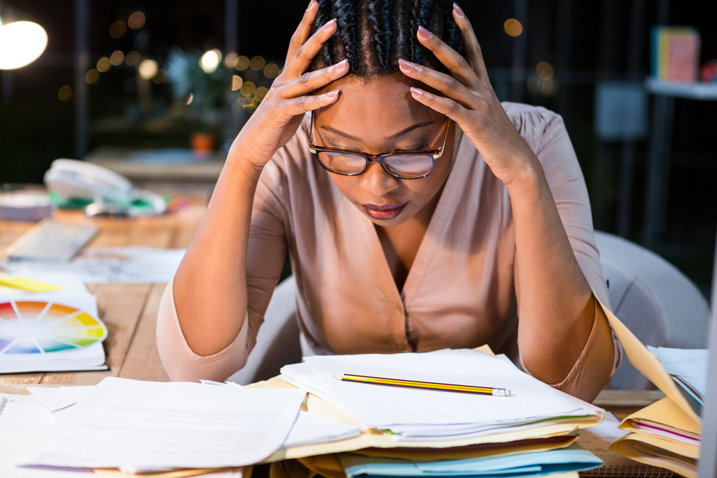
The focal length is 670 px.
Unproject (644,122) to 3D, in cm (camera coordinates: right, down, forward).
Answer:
(227, -92, 525)

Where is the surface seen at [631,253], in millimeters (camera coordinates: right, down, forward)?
(639, 35, 1554)

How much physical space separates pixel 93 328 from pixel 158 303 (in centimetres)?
19

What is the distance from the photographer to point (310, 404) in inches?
29.3

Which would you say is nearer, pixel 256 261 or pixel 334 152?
pixel 334 152

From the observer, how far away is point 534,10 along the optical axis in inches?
199

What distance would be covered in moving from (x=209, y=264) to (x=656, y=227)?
4937 mm

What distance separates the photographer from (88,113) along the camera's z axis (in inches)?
197

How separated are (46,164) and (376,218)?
15.7ft

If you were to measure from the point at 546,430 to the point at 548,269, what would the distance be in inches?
11.8

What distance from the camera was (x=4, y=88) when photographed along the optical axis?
484cm

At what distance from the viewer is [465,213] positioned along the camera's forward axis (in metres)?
1.13

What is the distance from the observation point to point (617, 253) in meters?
1.55

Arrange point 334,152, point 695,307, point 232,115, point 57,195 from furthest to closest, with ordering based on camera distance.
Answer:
1. point 232,115
2. point 57,195
3. point 695,307
4. point 334,152

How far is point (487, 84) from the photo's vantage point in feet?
3.06

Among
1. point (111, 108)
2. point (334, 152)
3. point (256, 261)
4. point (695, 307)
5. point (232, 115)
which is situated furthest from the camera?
point (111, 108)

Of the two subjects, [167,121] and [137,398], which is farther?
[167,121]

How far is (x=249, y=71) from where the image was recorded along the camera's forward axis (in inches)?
193

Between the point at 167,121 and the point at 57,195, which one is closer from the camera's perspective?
the point at 57,195

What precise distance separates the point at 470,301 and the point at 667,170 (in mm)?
4778

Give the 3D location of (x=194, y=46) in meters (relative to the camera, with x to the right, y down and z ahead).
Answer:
(-1.22, -1.43, 4.94)

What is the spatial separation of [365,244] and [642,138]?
479cm

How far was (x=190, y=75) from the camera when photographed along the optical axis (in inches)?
166
